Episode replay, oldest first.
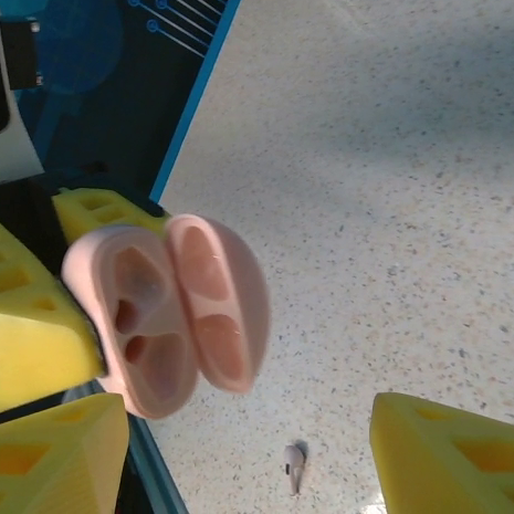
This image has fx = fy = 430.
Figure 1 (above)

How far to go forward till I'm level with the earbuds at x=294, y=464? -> 13.9 cm or so.
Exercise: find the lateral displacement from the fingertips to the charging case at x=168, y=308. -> About 2.0 cm to the left, I think.
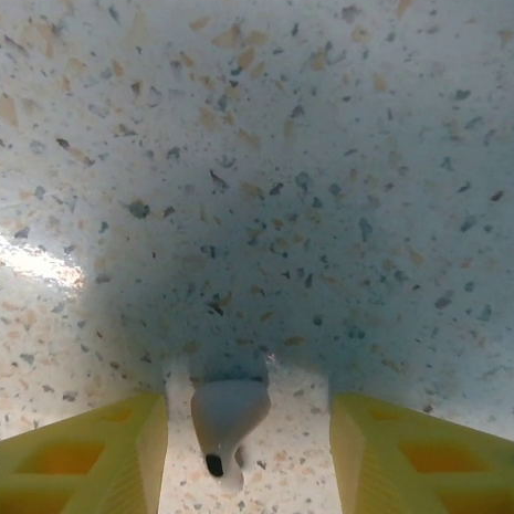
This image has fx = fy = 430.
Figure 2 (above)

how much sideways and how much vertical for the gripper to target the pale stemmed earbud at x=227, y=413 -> The move is 0.4 cm to the left and 0.5 cm up.
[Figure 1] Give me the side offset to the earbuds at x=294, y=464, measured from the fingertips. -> It's 3.6 cm to the right.
